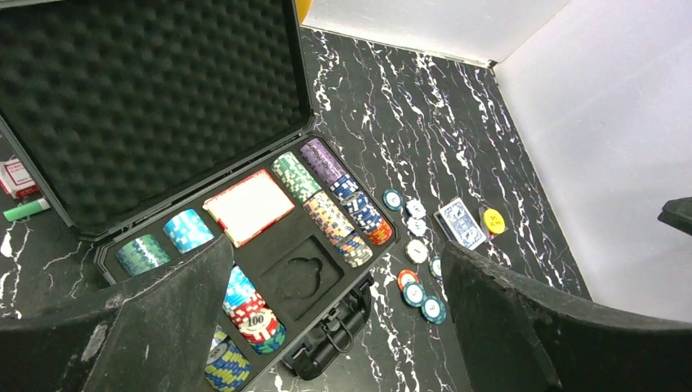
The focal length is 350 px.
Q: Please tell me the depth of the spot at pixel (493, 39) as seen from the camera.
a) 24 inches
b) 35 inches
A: b
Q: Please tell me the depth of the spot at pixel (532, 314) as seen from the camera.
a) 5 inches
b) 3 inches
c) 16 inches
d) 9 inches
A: b
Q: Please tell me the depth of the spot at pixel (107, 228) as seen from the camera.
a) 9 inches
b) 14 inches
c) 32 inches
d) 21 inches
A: b
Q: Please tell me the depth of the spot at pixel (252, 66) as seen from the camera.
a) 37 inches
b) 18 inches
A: b
